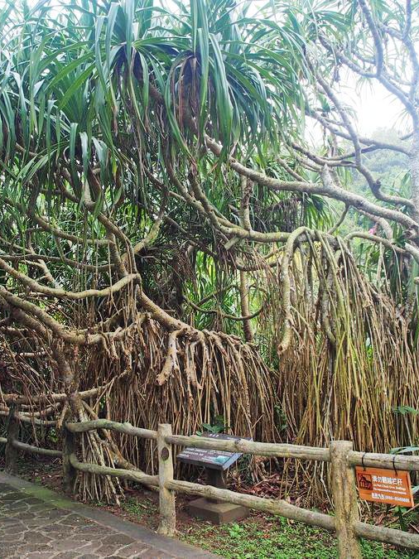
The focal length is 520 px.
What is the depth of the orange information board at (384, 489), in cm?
227.9
